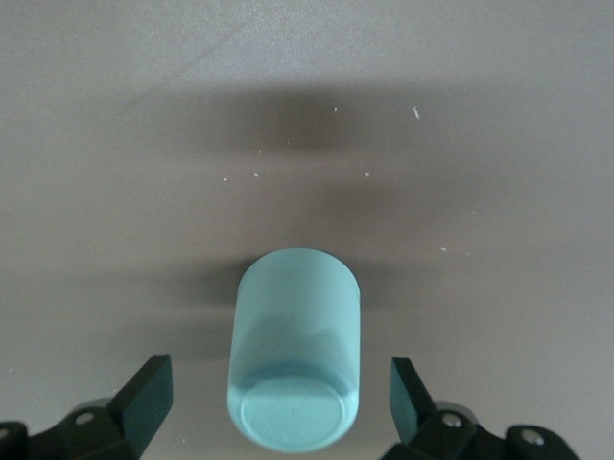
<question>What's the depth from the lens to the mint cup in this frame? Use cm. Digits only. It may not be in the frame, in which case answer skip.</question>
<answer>16.7</answer>
